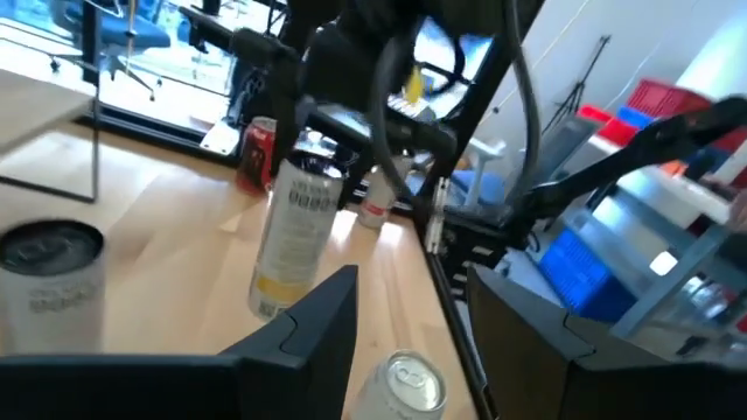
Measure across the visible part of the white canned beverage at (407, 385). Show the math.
Physical size: about 6.5 cm
Endpoints: (364, 385), (444, 385)
Size in pixels = 444 - 364 = 80 px
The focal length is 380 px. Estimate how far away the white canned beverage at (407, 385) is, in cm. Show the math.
Distance from the camera = focal length * physical size / size in pixels = 380 * 6.5 / 80 = 30.9 cm
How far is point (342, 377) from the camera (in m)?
0.083
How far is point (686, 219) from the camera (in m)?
2.198
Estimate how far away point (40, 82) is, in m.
0.406
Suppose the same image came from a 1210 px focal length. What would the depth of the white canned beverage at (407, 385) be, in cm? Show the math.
Distance from the camera = focal length * physical size / size in pixels = 1210 * 6.5 / 80 = 98.3 cm
